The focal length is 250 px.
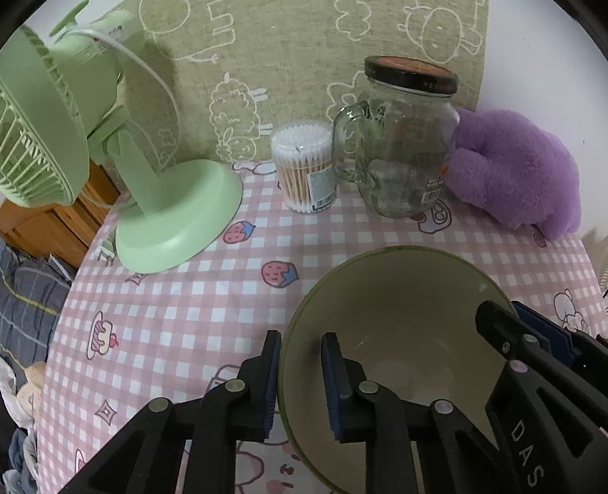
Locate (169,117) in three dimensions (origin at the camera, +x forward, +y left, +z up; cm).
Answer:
(26.6, 17.4, 17.6)

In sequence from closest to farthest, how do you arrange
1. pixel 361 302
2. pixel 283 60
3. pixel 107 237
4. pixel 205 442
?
pixel 205 442
pixel 361 302
pixel 283 60
pixel 107 237

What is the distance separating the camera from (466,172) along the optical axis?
202 millimetres

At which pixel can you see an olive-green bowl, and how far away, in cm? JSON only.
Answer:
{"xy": [394, 307], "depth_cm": 14.1}

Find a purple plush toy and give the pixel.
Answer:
(516, 172)

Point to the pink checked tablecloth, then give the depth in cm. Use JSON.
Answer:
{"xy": [182, 314], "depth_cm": 19.0}

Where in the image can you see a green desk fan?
(93, 152)

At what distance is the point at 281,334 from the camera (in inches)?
6.84

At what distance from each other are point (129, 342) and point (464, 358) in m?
0.268

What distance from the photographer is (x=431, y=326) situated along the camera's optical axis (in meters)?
0.137

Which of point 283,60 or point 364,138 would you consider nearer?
point 364,138

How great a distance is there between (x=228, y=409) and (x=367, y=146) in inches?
7.67

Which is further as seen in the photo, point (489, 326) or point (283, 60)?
point (283, 60)

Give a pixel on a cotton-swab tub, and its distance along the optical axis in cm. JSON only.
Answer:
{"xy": [305, 168], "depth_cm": 20.2}

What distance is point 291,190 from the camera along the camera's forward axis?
230mm

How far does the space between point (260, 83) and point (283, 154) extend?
119mm

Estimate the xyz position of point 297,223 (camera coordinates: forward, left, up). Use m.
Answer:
(0.238, 0.006, 0.023)

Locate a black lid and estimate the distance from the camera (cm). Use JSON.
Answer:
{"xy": [411, 78], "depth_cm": 12.6}

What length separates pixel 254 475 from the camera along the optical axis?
0.363ft

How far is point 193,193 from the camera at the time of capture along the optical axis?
0.254 metres

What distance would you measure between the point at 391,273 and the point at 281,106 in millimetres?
230

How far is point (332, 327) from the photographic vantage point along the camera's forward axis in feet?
0.425

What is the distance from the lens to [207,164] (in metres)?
0.288
